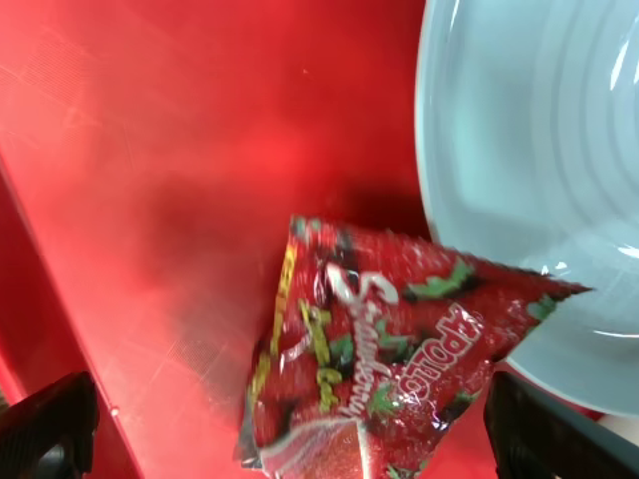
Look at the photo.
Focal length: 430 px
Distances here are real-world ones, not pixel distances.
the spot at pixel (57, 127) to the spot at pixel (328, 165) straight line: 6.4 cm.
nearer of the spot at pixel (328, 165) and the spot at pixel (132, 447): The spot at pixel (328, 165).
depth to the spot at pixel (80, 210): 10.3 cm.
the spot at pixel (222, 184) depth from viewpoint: 10.7 cm.
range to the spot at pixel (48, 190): 10.1 cm.
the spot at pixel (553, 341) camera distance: 12.5 cm.
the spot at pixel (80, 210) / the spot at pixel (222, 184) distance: 3.6 cm.
